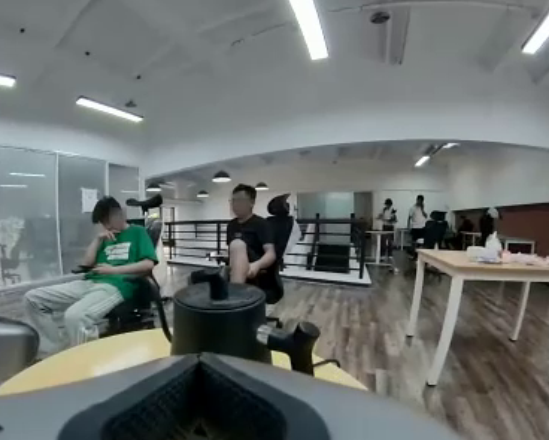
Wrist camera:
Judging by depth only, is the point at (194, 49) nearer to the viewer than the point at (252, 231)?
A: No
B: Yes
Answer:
A: No
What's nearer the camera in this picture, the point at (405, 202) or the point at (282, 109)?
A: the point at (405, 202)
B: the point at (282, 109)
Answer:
B: the point at (282, 109)
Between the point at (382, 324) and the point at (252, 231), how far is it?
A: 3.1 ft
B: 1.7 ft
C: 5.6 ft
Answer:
C: 5.6 ft
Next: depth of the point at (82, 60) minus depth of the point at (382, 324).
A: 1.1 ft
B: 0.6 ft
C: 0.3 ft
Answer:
A: 1.1 ft
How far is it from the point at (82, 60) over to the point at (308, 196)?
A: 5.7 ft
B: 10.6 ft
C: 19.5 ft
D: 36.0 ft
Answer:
C: 19.5 ft
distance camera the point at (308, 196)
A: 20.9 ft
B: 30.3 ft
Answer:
A: 20.9 ft
